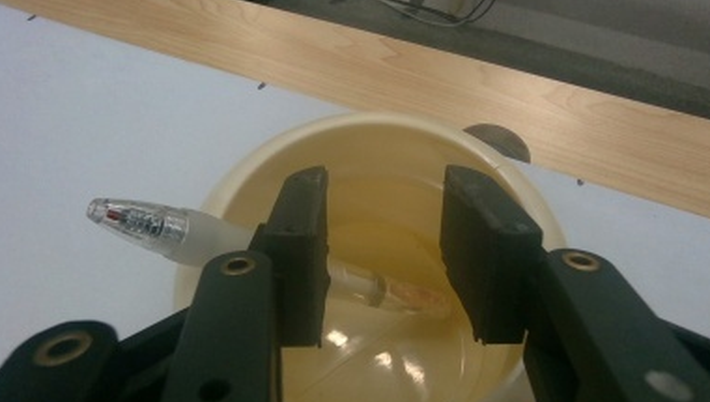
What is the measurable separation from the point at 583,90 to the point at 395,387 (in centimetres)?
24.8

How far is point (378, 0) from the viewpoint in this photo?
1396 mm

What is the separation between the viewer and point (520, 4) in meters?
1.339

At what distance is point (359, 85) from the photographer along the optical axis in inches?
11.66

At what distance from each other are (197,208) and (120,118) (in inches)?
3.51

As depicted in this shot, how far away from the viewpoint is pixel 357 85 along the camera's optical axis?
0.296 meters

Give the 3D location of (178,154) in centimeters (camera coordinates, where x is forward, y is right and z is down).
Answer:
(23.6, -10.3, -2.7)

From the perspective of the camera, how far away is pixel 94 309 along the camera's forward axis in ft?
0.626

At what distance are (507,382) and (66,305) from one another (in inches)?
8.07

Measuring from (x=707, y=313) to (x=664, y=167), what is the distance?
0.341 ft

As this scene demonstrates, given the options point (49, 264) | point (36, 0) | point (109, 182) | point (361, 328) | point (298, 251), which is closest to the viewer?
point (298, 251)

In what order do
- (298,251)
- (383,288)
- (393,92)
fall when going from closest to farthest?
(298,251)
(383,288)
(393,92)

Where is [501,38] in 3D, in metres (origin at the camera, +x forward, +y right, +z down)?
(1.293, 0.468, -0.519)

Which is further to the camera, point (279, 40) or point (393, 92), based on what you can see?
point (279, 40)

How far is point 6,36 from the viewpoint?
293mm

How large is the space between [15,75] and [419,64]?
0.280m

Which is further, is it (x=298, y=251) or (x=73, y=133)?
(x=73, y=133)

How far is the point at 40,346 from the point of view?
57mm

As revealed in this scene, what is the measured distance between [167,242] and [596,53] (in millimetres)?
1475

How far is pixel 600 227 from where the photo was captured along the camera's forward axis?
8.26 inches

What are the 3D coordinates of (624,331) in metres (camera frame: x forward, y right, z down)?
(0.057, 0.038, 0.019)

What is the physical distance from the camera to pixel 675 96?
3.834 feet
